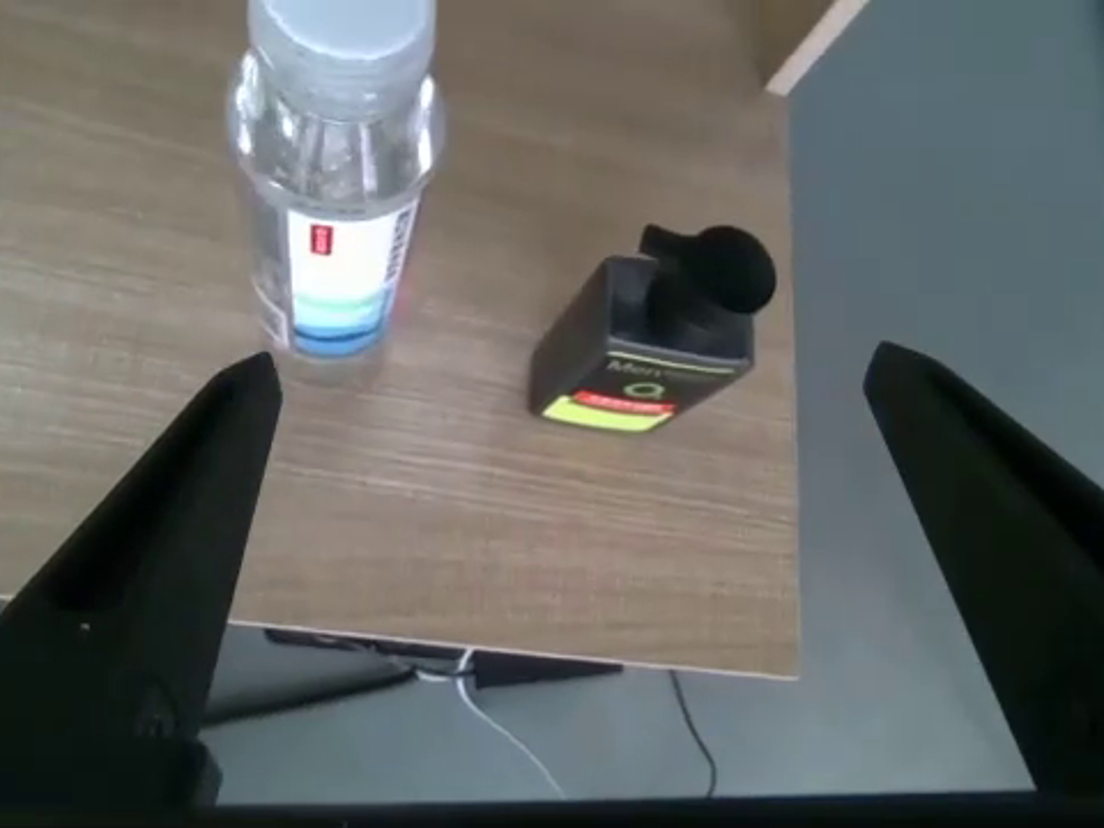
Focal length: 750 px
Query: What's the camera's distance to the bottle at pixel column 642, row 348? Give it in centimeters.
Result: about 27.9 cm
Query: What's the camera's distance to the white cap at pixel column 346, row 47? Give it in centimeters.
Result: about 16.0 cm
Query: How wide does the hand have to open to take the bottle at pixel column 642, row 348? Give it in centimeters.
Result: about 7.1 cm
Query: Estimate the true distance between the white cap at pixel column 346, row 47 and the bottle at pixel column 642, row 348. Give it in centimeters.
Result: about 15.6 cm
